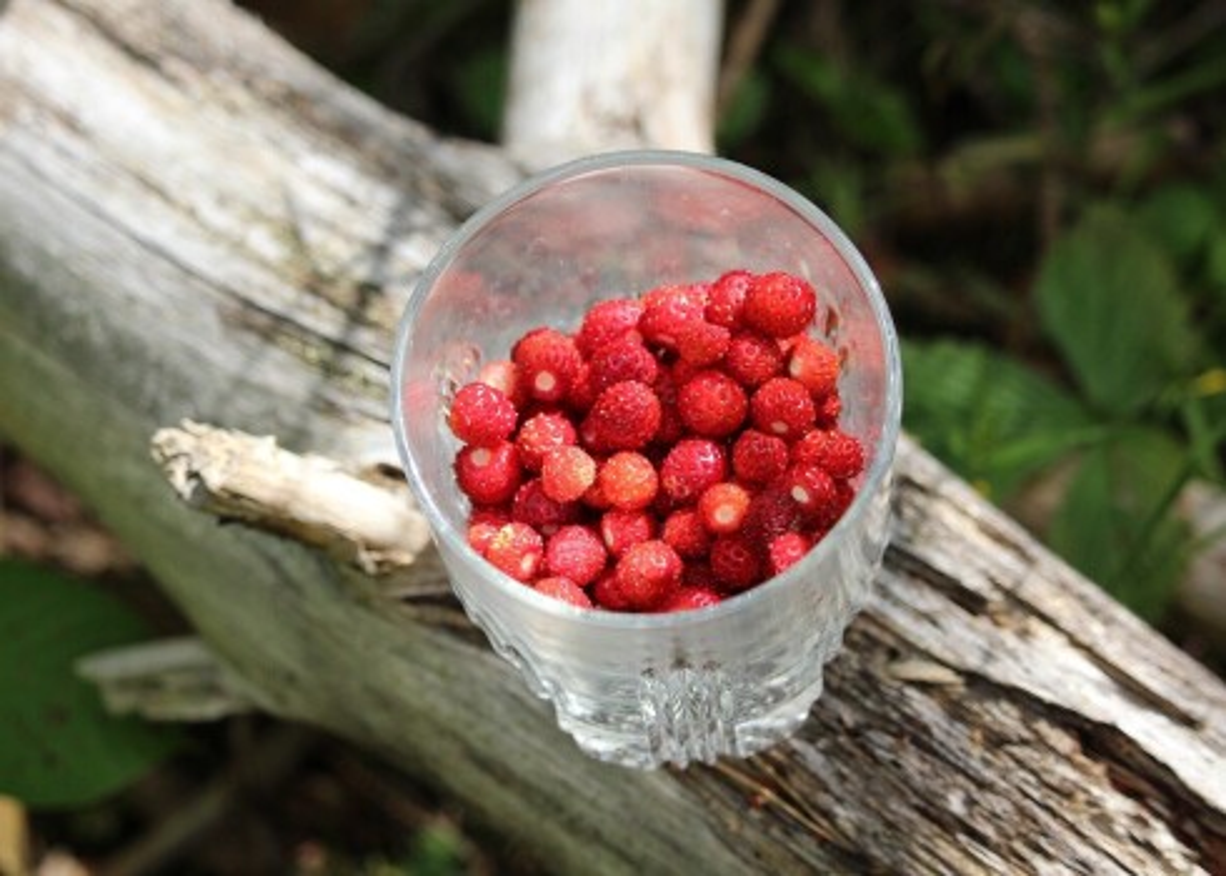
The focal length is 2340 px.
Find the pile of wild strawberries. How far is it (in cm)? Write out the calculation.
Position in the image: (659, 446)
Opposite edges: (474, 506), (834, 391)
Apparent size = √((834 - 474)² + (506 - 391)²) = 378 px
Real size ≈ 5.8 cm
Distance = focal length · real size / apparent size = 2340 · 5.8 / 378 = 35.9 cm
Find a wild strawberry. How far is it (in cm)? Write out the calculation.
Position in the image: (779, 304)
Opposite edges: (741, 309), (816, 301)
Apparent size = √((816 - 741)² + (309 - 301)²) = 75 px
Real size ≈ 1.2 cm
Distance = focal length · real size / apparent size = 2340 · 1.2 / 75 = 37.4 cm
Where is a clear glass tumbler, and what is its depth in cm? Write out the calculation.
Position in the image: (554, 286)
Opposite edges: (599, 156), (704, 757)
Apparent size = √((704 - 599)² + (757 - 156)²) = 610 px
Real size ≈ 9.5 cm
Distance = focal length · real size / apparent size = 2340 · 9.5 / 610 = 36.4 cm
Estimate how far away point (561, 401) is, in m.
0.371
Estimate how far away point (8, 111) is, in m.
0.430
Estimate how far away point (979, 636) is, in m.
0.379
